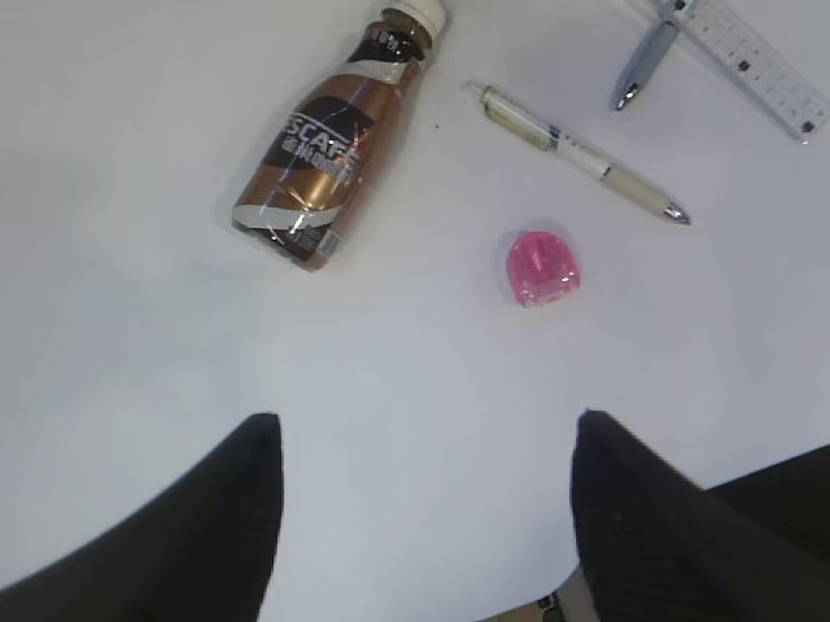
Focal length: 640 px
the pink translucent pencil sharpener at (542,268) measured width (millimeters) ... 37
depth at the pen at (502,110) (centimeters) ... 37
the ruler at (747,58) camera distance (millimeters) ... 364
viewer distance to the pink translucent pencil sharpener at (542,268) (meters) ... 0.36
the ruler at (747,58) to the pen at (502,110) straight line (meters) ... 0.14
